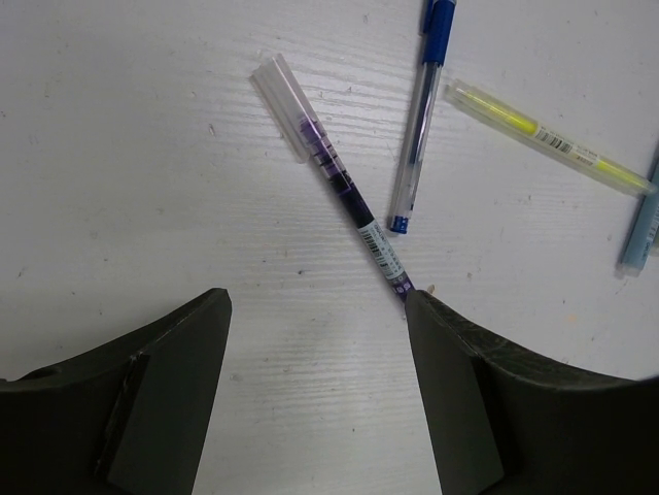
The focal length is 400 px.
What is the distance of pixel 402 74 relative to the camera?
0.637 ft

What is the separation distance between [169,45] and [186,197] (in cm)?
6.1

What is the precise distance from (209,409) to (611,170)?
252mm

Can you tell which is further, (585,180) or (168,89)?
(585,180)

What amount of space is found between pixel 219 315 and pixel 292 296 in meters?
0.05

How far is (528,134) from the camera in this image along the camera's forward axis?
21.7 cm

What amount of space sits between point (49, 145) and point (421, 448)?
22.3 centimetres

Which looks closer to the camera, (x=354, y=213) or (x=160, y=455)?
(x=160, y=455)

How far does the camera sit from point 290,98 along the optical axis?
0.18 meters

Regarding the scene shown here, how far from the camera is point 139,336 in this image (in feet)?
0.32

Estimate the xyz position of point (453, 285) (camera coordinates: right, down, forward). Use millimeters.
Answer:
(64, 17, 214)

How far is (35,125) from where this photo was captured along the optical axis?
0.15 m

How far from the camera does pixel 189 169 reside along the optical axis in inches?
6.61

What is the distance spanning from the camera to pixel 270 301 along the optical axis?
7.23 inches

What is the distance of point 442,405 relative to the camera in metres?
0.10

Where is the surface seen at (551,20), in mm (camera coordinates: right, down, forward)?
(120, -128, 219)

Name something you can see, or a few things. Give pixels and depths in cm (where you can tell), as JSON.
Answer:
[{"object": "light-blue stick", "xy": [640, 221], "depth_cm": 24.9}, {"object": "blue pen", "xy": [420, 119], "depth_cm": 19.7}, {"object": "pale-yellow stick", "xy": [545, 136], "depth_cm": 21.7}, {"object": "clear cap", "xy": [285, 100]}]
